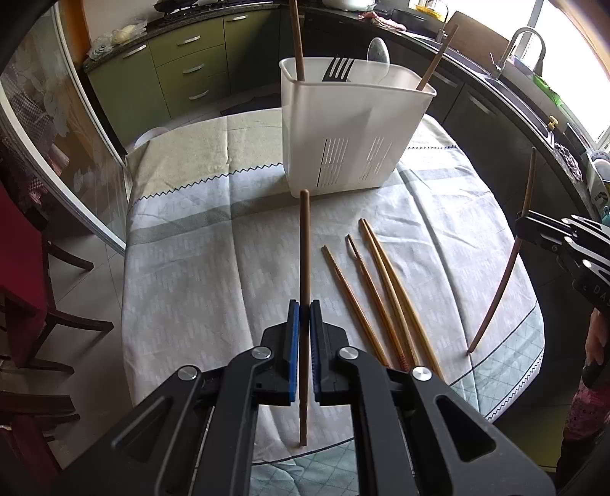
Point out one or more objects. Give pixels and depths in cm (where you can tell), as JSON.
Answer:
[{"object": "clear spoon", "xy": [378, 52]}, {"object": "white utensil caddy", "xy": [351, 130], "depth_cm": 19.4}, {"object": "brown chopstick", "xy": [304, 248]}, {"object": "pale tablecloth", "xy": [214, 267], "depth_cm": 24.3}, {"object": "black fork", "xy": [337, 69], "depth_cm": 18.0}]

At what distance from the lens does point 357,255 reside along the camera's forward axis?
0.844ft

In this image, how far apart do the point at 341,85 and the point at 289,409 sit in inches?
11.25

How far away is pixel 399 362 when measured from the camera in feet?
0.700

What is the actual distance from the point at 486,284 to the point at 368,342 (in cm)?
20.1

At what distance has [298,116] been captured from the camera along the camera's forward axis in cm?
17.0

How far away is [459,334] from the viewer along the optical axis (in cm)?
22.7

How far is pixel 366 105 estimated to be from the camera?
0.167 m

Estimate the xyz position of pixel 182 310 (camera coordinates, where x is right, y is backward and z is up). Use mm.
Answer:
(-128, -220, -64)

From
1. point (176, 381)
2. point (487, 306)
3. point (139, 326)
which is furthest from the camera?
point (487, 306)

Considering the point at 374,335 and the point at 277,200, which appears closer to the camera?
the point at 374,335

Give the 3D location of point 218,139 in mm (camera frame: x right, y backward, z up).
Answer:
(-135, -327, 177)

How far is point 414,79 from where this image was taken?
0.588ft

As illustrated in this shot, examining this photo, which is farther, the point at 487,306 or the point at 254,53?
the point at 254,53

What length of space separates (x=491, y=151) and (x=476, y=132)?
90 millimetres

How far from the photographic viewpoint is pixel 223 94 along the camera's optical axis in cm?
136.5

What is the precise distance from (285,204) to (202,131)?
0.216m

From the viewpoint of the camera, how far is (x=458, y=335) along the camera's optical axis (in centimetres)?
22.7
